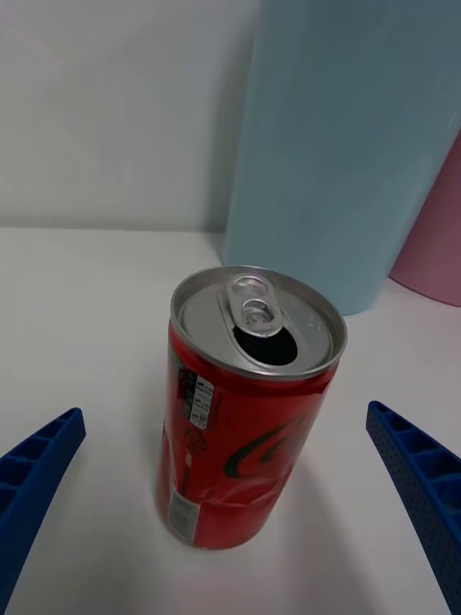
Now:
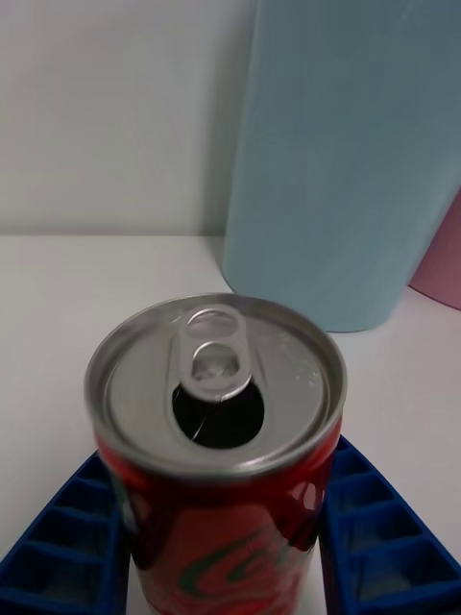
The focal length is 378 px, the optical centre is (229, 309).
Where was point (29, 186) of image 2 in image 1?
[52, 185]
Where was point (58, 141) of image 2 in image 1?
[79, 145]
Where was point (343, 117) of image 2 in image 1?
[326, 127]
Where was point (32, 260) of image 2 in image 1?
[54, 250]
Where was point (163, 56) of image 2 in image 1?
[174, 72]
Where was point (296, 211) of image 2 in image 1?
[288, 207]
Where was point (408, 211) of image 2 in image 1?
[384, 208]
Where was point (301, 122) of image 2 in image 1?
[291, 131]
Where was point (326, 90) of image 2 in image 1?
[312, 105]
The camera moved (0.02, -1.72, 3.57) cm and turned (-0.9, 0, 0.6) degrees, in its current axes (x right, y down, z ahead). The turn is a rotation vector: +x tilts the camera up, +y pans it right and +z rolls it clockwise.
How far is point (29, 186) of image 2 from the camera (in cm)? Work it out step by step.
In image 1: (52, 185)
Lens distortion: small
Without the rotation = (52, 185) rotated by (0.9, 0, -0.6) degrees = (50, 180)
Parallax in x = 50 - 29 = 21 px
Pixels from centre = 50 - 229 = -179 px
Depth = (focal length * move right - pixels from centre * move ahead) / parallax = (378 * 0.02 - (-179) * 3.57) / 21 = (7.56 - (-639.03)) / 21 = 646.59 / 21 = 30.8 cm
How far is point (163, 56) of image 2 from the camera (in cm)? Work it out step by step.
In image 1: (174, 72)
Lens distortion: small
Without the rotation = (174, 72) rotated by (0.9, 0, -0.6) degrees = (171, 64)
Parallax in x = 171 - 163 = 8 px, too small to triangulate
Estimated depth: about 27.3 cm
